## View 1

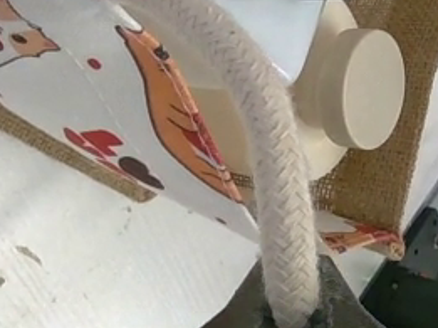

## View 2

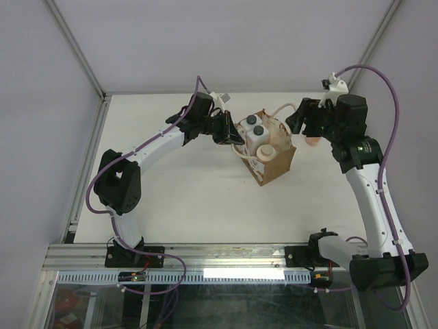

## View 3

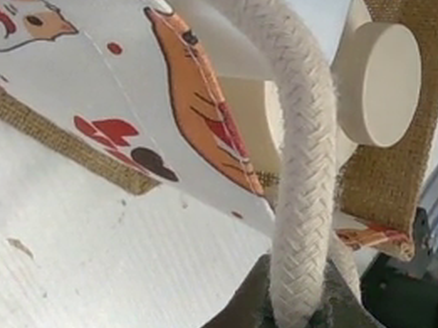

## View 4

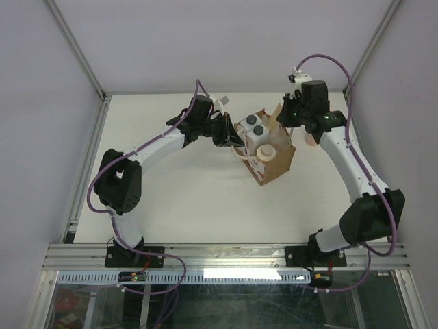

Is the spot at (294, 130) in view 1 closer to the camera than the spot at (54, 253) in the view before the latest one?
yep
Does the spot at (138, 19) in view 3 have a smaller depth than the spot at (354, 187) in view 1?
yep
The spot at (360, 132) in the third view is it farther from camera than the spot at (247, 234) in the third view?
nope
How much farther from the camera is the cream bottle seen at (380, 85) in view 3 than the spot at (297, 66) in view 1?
1.4 inches
